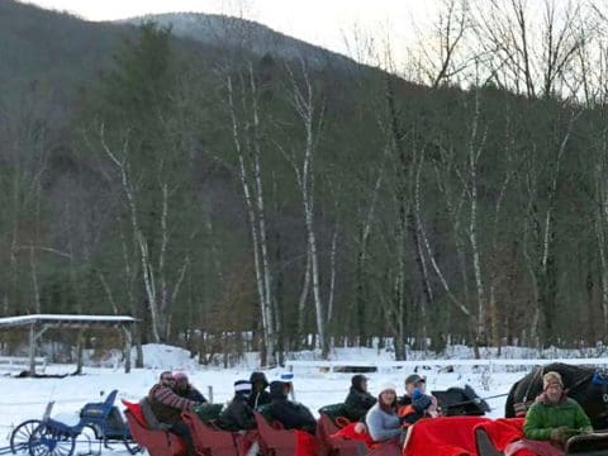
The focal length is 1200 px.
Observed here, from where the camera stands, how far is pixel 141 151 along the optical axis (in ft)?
168

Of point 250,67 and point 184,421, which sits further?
point 250,67

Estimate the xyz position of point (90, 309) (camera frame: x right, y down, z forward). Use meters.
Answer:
(-8.89, 3.43, 51.42)

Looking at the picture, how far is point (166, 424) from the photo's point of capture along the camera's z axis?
13.7m

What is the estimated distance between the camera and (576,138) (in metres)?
41.1

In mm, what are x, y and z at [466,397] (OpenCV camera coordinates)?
(1953, 2035, 14295)

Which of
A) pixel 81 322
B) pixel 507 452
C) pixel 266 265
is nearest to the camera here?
pixel 507 452

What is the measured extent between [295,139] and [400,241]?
220 inches

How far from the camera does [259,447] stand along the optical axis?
13.6m

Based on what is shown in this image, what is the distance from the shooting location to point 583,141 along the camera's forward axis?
135ft

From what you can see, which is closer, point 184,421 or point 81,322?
point 184,421

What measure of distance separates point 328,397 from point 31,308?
30.1 meters

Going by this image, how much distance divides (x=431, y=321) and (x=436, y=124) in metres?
7.28

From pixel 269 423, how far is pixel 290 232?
141ft

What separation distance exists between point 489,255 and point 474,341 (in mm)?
4337

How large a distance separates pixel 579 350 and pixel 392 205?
10265mm

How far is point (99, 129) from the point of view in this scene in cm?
4262

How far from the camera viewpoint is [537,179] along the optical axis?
41.1 meters

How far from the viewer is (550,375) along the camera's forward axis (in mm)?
10069

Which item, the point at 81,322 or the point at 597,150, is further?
the point at 597,150

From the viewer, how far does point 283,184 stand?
47.6m

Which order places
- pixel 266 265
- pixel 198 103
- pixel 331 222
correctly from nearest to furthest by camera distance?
1. pixel 266 265
2. pixel 198 103
3. pixel 331 222

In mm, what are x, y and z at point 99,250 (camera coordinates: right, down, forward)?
(-8924, 982, 53857)
